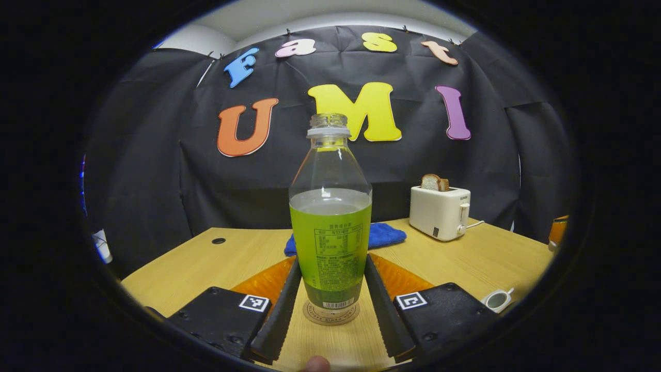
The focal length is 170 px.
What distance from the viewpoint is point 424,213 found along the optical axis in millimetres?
433

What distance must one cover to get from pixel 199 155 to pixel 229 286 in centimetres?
64.8

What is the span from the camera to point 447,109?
0.494 meters

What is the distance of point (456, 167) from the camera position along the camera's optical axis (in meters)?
0.522

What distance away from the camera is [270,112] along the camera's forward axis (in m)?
0.562

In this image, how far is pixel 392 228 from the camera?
1.534ft

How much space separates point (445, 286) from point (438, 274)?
0.257 metres

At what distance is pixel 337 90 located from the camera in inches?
20.86

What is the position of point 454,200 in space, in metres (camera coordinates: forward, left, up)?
(0.332, -0.316, -0.032)

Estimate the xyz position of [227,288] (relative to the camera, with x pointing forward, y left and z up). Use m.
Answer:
(0.221, 0.200, -0.222)

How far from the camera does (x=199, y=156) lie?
1.845ft

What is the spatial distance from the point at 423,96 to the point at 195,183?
1.118m

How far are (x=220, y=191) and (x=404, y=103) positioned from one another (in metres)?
0.850

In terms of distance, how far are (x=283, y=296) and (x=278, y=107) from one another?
67.8 cm

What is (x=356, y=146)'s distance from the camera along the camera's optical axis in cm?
53.6

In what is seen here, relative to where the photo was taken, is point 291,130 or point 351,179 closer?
point 351,179

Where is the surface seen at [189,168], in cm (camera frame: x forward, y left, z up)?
(56.9, 66.5, 11.1)

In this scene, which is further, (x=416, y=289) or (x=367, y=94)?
(x=367, y=94)

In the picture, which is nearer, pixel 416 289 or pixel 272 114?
pixel 416 289

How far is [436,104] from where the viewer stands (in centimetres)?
50.9

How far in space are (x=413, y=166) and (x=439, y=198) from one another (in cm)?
21.4
